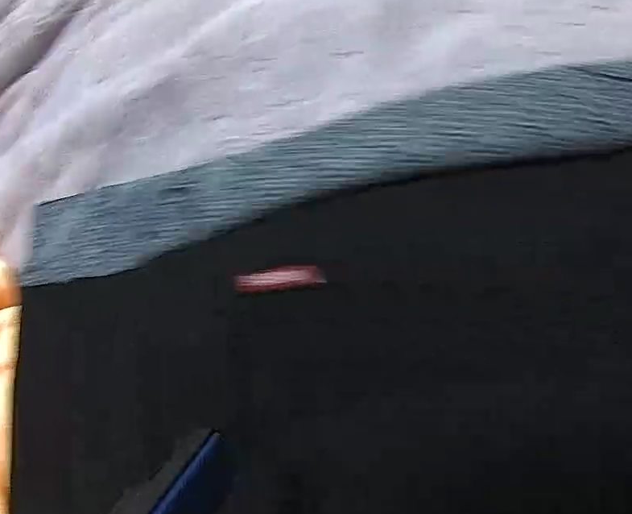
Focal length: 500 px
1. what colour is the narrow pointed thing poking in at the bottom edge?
It's blue.
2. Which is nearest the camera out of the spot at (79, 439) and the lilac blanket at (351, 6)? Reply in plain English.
the spot at (79, 439)
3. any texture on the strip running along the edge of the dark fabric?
Yes, it shows fine streaky lines running along it.
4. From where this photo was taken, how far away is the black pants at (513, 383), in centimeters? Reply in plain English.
Maybe 13.4cm.
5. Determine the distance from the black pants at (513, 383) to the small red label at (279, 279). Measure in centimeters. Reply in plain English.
~8.5cm
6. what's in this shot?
A blurry close-up of a black piece of fabric with a grey-blue band along its upper edge and a small red tag on it, lying on a pale, wrinkled cloth.
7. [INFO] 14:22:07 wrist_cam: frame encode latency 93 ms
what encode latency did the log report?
The log reported 93 ms.
